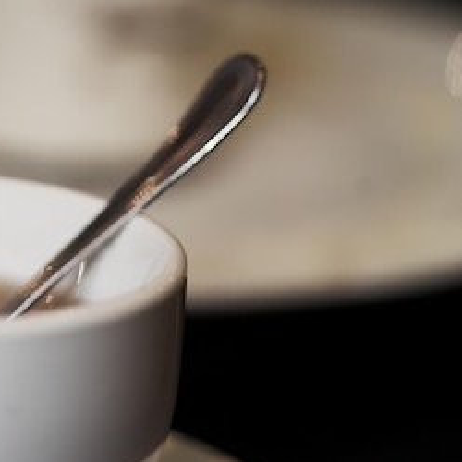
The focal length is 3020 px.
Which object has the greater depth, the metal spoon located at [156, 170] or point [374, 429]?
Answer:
point [374, 429]
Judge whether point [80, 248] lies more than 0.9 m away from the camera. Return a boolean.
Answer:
false
